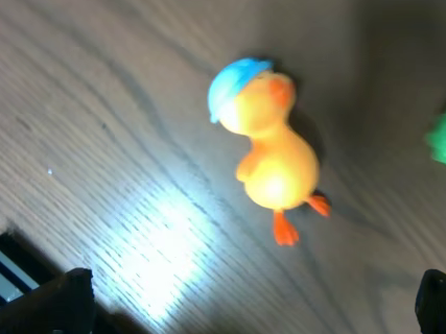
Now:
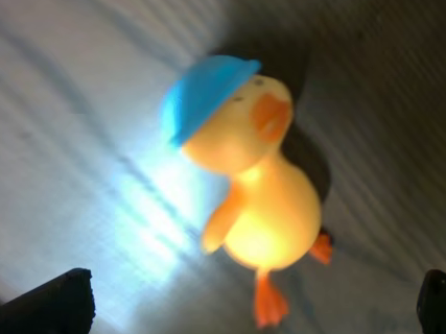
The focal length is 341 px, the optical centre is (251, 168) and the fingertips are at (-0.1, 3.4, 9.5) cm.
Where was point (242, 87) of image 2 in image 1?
[262, 72]
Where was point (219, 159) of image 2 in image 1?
[244, 120]
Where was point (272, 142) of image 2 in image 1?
[281, 107]
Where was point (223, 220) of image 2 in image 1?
[248, 167]
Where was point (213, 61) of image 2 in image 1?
[241, 60]
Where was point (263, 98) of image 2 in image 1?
[275, 78]
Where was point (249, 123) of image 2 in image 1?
[266, 91]
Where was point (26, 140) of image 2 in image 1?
[104, 129]
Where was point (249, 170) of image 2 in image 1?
[265, 130]
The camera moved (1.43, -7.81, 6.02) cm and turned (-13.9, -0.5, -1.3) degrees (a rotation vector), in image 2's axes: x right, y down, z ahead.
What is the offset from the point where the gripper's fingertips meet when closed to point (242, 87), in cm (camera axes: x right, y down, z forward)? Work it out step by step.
Same point in image 1: (262, 72)
Lens distortion: small
Without the rotation = (262, 72) rotated by (13.9, 0.5, 1.3) degrees = (270, -26)
Shift in y = -26 - 87 = -113 px
Pixels from centre = -26 - 168 = -194 px
Depth = (focal length * move down - pixels from centre * move ahead) / shift = (341 * (-7.81) - (-194) * 6.02) / (-113) = (-2663.21 - (-1167.88)) / (-113) = -1495.33 / (-113) = 13.2 cm
Right of the camera = (x - centre x) * depth / focal length = (242 - 251) * 13.2 / 341 = -0.3 cm
Down from the camera = (y - centre y) * depth / focal length = (87 - 168) * 13.2 / 341 = -3.1 cm
Offset = (right, down, depth) - fingertips = (-0.3, -3.1, 13.2) - (-0.1, 3.4, 9.5) = (-0.2, -6.5, 3.7) cm
Between the fingers? no
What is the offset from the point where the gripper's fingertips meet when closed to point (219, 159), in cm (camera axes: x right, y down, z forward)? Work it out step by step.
Same point in image 1: (244, 120)
Lens distortion: small
Without the rotation = (244, 120) rotated by (13.9, 0.5, 1.3) degrees = (249, 31)
Shift in y = 31 - 159 = -128 px
Pixels from centre = 31 - 168 = -137 px
Depth = (focal length * move down - pixels from centre * move ahead) / shift = (341 * (-7.81) - (-137) * 6.02) / (-128) = (-2663.21 - (-824.74)) / (-128) = -1838.47 / (-128) = 14.4 cm
Right of the camera = (x - centre x) * depth / focal length = (219 - 251) * 14.4 / 341 = -1.4 cm
Down from the camera = (y - centre y) * depth / focal length = (159 - 168) * 14.4 / 341 = -0.4 cm
Offset = (right, down, depth) - fingertips = (-1.4, -0.4, 14.4) - (-0.1, 3.4, 9.5) = (-1.3, -3.8, 4.9) cm
Between the fingers? no
